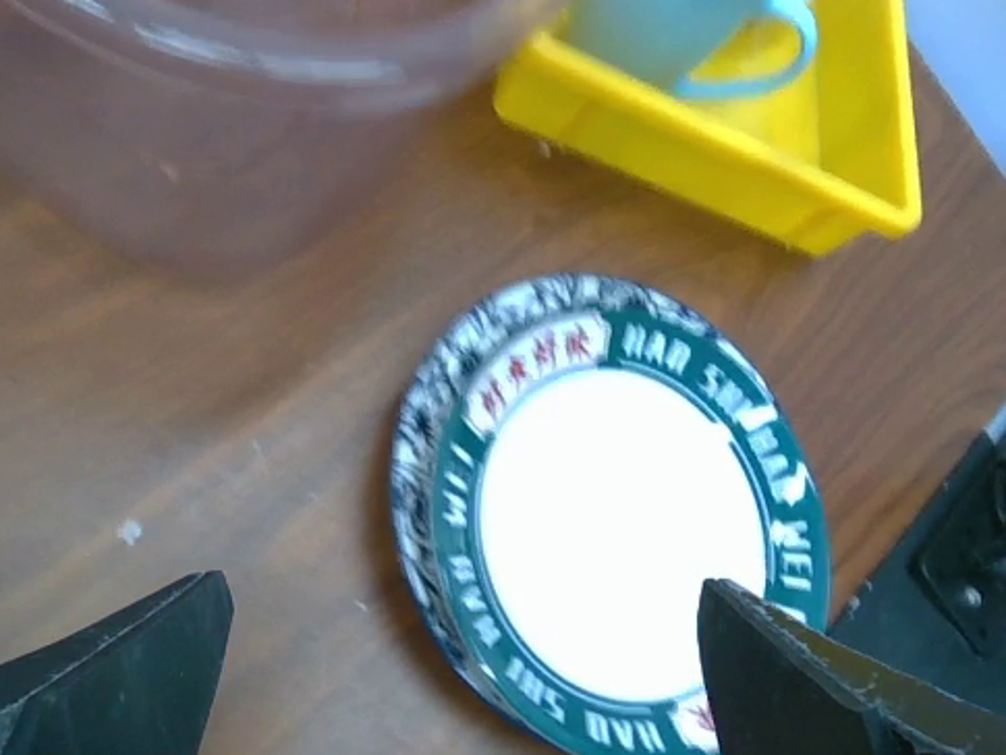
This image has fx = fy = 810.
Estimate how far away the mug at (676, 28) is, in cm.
39.4
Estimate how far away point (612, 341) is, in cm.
36.8
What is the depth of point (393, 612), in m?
0.32
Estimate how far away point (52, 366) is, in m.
0.29
